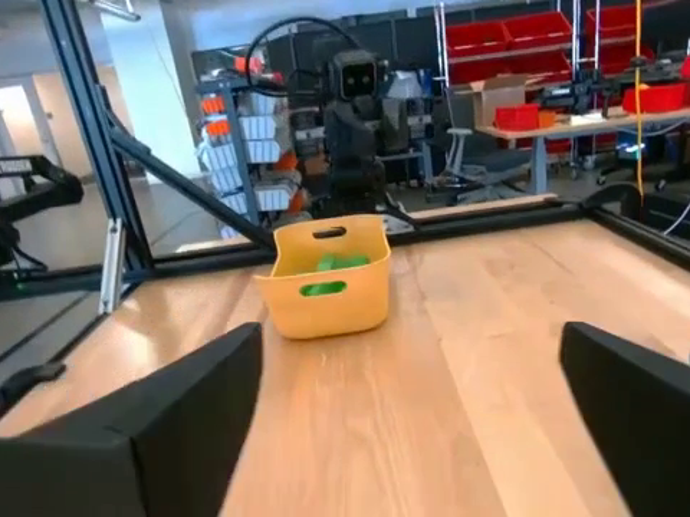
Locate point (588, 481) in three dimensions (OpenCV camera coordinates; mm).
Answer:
(150, 138, 277)

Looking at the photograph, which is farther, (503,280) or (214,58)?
(214,58)

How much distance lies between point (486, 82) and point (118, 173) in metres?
2.602

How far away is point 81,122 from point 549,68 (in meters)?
4.177

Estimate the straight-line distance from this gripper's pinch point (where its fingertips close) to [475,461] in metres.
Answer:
0.242

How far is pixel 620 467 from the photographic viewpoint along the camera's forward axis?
0.271 feet

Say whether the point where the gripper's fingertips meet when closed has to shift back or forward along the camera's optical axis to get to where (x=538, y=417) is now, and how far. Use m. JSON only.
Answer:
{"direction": "forward", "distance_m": 0.227}

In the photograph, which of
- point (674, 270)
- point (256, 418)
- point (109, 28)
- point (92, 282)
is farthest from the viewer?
point (109, 28)

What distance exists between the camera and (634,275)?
0.512 m

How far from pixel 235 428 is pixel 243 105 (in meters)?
2.793

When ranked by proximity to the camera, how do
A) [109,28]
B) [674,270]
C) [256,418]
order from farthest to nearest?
[109,28]
[674,270]
[256,418]

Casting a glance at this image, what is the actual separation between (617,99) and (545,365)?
2.779m

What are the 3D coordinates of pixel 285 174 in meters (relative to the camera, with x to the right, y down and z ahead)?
(-0.397, -0.567, 3.167)

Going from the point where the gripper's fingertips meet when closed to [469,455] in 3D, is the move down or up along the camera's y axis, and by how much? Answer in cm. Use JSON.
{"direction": "down", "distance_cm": 11.6}

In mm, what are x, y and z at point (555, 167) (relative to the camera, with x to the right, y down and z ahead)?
(2074, -898, 4476)

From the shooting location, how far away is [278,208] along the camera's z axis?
9.629ft

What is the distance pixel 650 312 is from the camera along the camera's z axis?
1.429ft

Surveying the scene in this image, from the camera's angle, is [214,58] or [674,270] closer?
[674,270]

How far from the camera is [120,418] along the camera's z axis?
6.3cm

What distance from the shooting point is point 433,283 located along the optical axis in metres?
0.576

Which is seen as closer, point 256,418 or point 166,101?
point 256,418

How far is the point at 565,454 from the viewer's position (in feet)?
0.983

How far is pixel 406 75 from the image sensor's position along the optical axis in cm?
366.9

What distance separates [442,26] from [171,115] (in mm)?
2587

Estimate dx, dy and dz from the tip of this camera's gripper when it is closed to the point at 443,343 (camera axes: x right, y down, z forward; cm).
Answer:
(7.9, 6.3, 33.4)

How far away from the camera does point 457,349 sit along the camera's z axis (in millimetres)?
431

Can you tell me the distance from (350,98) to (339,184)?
151mm
